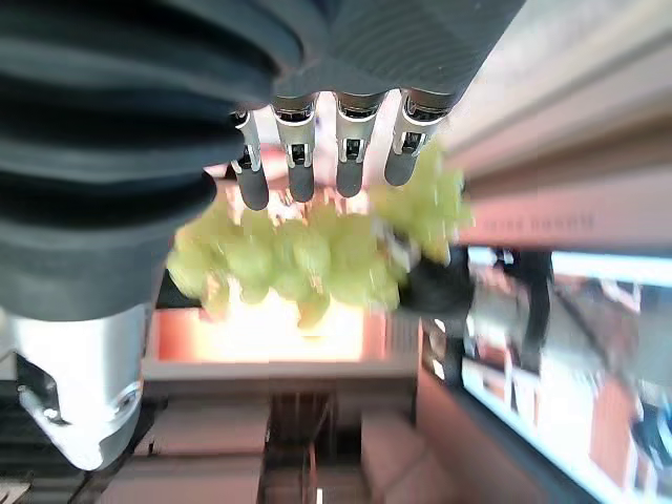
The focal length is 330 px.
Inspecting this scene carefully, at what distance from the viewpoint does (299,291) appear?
222 mm

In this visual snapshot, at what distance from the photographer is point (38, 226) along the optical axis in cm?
4.3

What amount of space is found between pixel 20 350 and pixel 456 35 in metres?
0.094

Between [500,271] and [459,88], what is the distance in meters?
0.225

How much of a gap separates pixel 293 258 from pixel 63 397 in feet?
0.543

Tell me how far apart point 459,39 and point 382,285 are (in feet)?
0.563

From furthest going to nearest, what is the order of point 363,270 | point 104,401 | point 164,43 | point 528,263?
point 528,263 > point 363,270 > point 104,401 > point 164,43

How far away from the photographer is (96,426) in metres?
0.063

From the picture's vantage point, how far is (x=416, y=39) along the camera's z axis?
0.064 meters

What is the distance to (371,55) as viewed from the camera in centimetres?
6.6

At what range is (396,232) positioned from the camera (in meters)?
0.238

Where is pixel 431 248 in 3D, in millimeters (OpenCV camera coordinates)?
(78, -16, 235)

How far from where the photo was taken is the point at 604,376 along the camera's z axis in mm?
204

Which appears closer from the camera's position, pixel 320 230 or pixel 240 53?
pixel 240 53

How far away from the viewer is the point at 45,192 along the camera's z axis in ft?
0.143

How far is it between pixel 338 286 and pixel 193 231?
0.103m

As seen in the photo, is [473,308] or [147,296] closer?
[147,296]

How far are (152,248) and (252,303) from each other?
176 mm

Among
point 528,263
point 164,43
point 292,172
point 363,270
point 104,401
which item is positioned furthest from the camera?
point 528,263

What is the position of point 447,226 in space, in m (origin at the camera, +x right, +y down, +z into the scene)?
(0.091, -0.032, 0.238)

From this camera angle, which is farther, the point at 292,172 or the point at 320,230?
the point at 320,230

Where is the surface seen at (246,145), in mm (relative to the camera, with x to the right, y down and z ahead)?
(-29, -49, 131)

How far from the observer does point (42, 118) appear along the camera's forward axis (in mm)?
40
